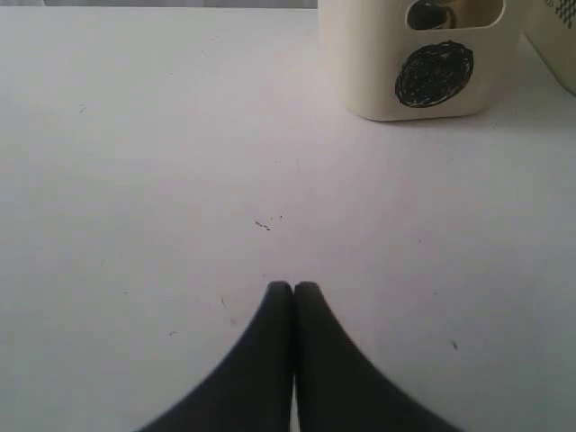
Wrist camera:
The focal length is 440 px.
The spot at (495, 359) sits 23.7 cm from the camera.
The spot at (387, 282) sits 27.5 cm from the camera.
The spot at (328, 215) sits 32.1 cm from the camera.
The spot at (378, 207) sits 32.7 cm from the camera.
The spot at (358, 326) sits 25.2 cm from the camera.
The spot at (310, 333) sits 8.9 cm from the camera.
